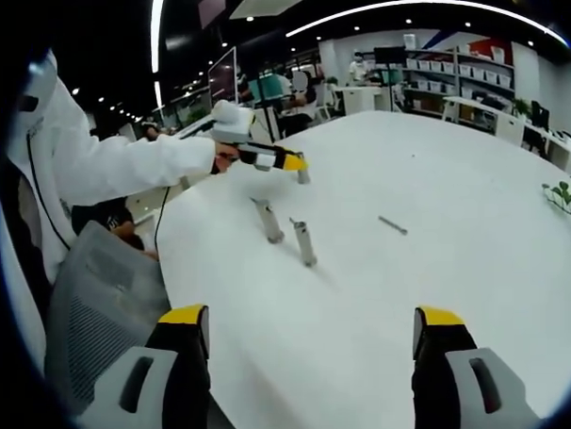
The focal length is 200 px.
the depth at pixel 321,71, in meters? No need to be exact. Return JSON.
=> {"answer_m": 4.76}
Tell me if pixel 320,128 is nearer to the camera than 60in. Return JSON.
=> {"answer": true}
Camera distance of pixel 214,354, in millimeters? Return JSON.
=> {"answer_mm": 170}
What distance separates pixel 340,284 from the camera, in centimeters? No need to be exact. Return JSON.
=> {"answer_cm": 21}
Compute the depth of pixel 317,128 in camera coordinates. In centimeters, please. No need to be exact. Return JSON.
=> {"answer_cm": 78}
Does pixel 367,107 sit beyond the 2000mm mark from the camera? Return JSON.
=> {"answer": true}
